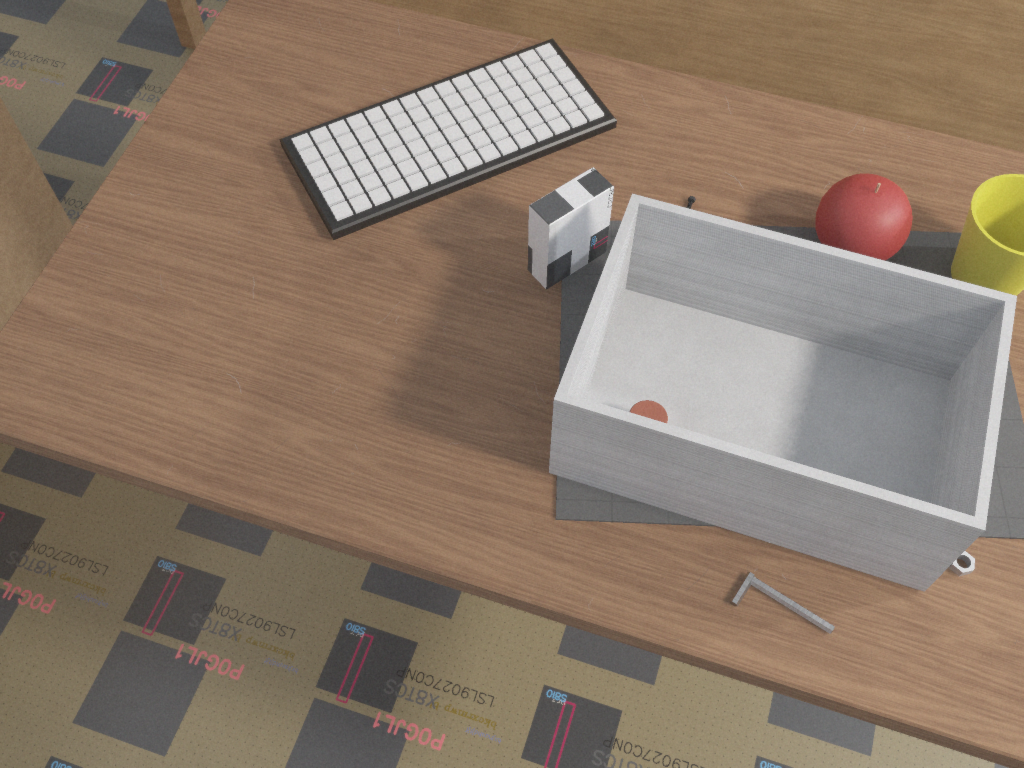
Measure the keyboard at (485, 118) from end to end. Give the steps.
Physical span: about 29.8 cm
Edges: (306, 190), (584, 79)
Span in the image = sqrt((584 - 306)^2 + (190 - 79)^2) = 299 px
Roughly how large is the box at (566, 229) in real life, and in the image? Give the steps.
Physical span: about 8.4 cm
Edges: (528, 253), (611, 201)
Span in the image = sqrt((611 - 528)^2 + (253 - 201)^2) = 98 px
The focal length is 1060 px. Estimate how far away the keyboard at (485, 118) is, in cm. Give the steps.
Distance from the camera = focal length * physical span / span in the image = 1060 * 29.8 / 299 = 105.6 cm
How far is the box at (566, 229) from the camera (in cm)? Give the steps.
Distance from the camera = focal length * physical span / span in the image = 1060 * 8.4 / 98 = 90.9 cm
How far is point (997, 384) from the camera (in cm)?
75.8
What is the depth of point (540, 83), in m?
1.057
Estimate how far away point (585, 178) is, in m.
0.893
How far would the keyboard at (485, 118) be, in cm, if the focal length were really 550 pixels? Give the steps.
Distance from the camera = focal length * physical span / span in the image = 550 * 29.8 / 299 = 54.8 cm
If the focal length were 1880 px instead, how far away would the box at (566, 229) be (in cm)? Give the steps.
Distance from the camera = focal length * physical span / span in the image = 1880 * 8.4 / 98 = 161.1 cm
